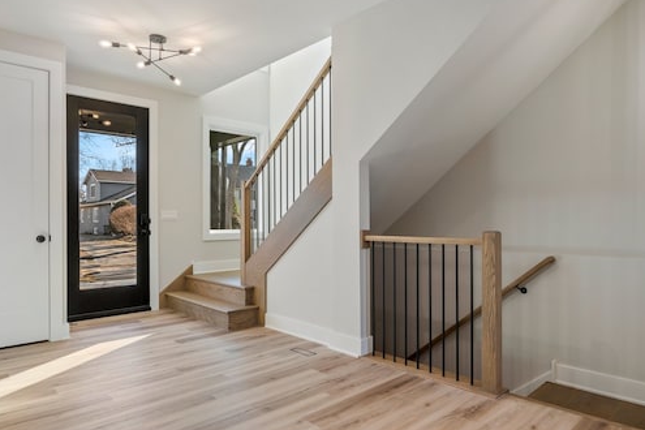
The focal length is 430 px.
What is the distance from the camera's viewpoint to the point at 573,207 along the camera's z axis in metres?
3.66

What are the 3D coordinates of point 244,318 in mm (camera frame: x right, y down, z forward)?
(-775, 1030, 4249)

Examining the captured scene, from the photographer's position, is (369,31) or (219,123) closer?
(369,31)

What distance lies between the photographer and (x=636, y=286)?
10.9 ft

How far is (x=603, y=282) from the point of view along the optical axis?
3476 millimetres

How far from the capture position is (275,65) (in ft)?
20.2

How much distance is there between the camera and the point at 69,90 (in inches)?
177

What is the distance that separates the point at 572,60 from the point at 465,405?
302cm

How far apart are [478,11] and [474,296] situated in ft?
9.09

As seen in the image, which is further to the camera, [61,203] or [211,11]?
[61,203]

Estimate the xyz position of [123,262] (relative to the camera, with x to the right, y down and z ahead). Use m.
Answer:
(-2.26, 0.54, 4.88)

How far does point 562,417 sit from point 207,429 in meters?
1.92

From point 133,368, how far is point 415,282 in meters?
2.92

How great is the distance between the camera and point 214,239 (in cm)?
572

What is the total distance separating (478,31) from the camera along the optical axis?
2.64 metres

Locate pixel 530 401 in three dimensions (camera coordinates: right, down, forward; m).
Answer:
(1.26, 1.13, 2.55)

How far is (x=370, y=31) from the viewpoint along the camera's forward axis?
328 cm

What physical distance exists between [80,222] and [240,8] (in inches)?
113

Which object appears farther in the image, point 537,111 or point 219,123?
point 219,123

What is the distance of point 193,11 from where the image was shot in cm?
323

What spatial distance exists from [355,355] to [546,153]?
2.47 meters

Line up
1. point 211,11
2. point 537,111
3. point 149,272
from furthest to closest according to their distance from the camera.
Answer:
point 149,272 > point 537,111 > point 211,11

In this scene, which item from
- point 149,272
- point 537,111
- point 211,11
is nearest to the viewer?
point 211,11
